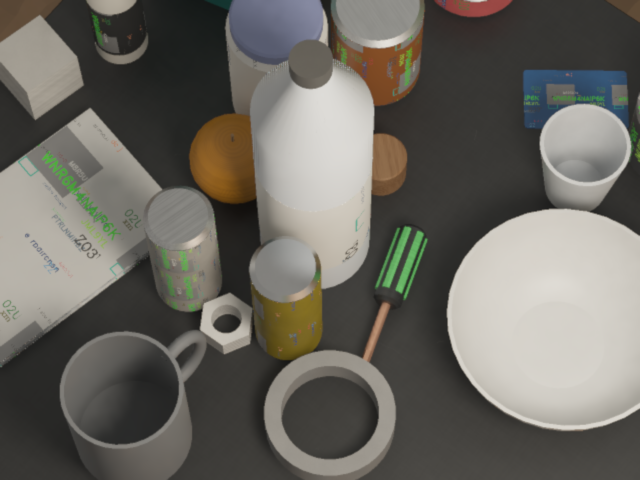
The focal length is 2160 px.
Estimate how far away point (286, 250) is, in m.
1.597
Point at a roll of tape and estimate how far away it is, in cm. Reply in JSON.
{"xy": [336, 368], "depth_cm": 168.3}
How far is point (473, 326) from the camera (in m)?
1.690
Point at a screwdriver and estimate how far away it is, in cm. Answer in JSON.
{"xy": [396, 277], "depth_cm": 170.7}
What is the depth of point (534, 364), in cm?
169.9
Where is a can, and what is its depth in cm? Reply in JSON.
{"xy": [287, 297], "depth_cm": 158.4}
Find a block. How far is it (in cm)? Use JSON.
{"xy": [38, 67], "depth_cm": 175.2}
